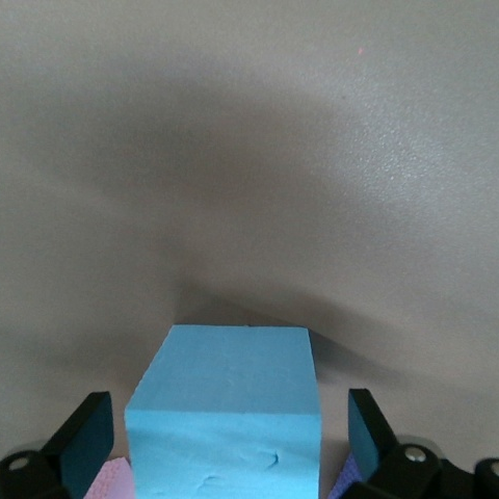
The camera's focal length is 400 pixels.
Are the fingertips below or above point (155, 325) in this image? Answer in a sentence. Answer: The fingertips appear below point (155, 325) in the image.
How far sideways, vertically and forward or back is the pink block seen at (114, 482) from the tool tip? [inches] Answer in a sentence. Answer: Getting the fingertips onto the pink block seen at (114, 482) requires moving 2.2in left, 2.0in down and 0.7in forward.
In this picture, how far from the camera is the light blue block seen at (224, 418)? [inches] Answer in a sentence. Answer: Looking through the camera, the light blue block seen at (224, 418) is about 4.8in away.
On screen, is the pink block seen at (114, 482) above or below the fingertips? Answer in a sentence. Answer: In the photo, the pink block seen at (114, 482) is below the fingertips.
